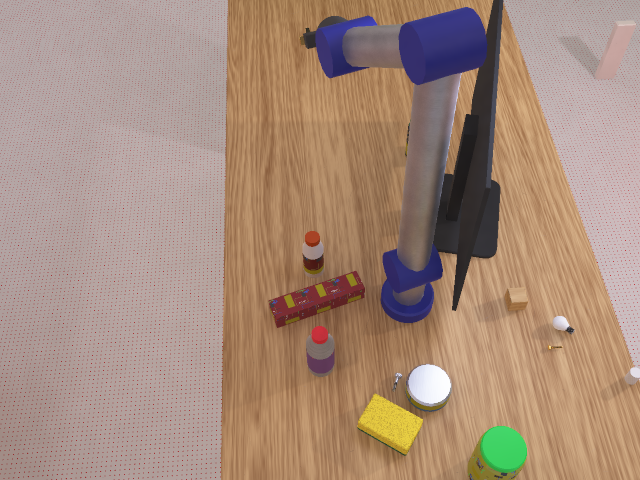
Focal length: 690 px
Of the bottle at <313, 255> and pixel <60, 438>, which one is farther from the camera?
=> pixel <60, 438>
What is the depth value of pixel <333, 351>? Measure in meters. Digits only.
=> 1.28
Say the depth of pixel <438, 239>. Measure in meters. Digits only.
=> 1.51
